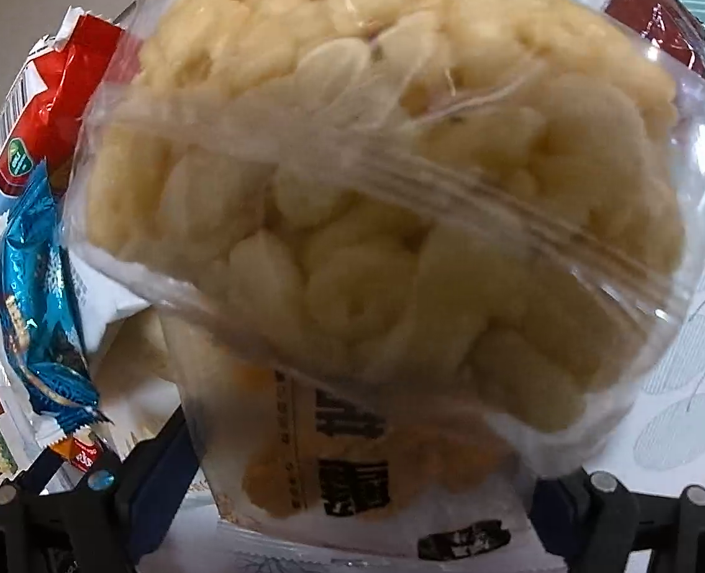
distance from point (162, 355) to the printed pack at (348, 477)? The distance is about 2.9 inches.
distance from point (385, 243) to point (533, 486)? The distance is about 2.8 inches.
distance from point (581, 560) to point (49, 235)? The distance is about 5.6 inches.
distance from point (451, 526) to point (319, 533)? The distance is about 1.4 inches.
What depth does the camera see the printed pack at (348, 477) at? 3.1 inches, roughly.
